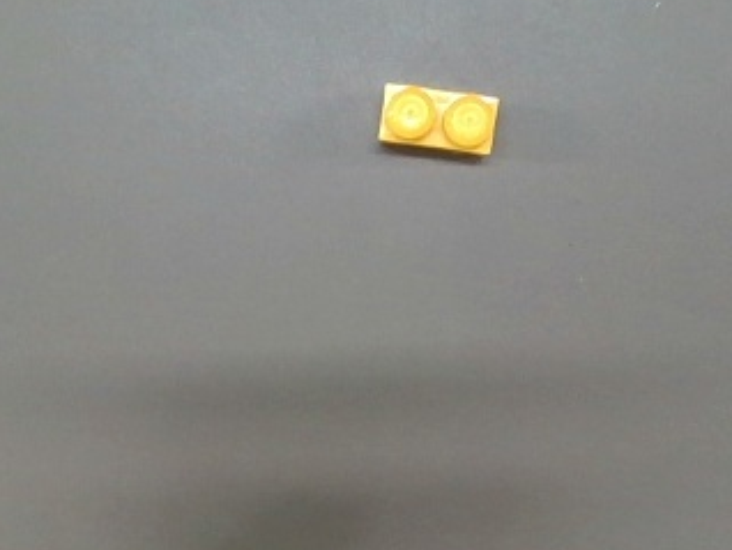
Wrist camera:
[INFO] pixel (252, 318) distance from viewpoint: 54.6cm
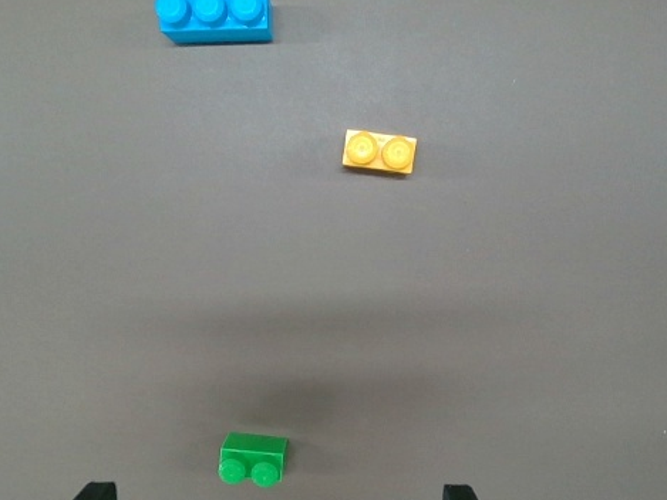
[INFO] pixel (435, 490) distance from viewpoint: 57.1cm
